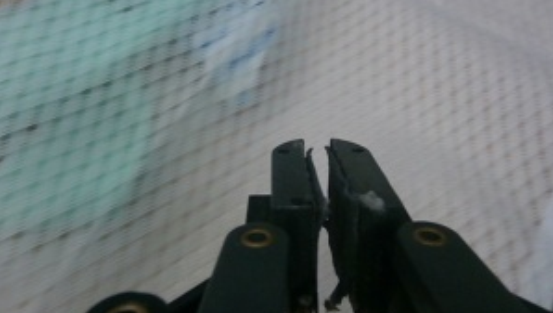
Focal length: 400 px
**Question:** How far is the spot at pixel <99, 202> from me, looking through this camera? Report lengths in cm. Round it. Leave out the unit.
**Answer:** 14

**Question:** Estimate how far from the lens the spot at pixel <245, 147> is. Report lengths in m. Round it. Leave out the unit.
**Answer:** 0.15

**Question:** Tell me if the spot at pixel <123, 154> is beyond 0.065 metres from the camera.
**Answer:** yes

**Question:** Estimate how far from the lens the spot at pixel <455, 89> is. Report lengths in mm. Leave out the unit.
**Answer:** 166

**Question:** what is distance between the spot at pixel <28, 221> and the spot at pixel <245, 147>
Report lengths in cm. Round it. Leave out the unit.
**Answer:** 8

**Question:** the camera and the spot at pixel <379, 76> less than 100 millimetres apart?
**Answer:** no

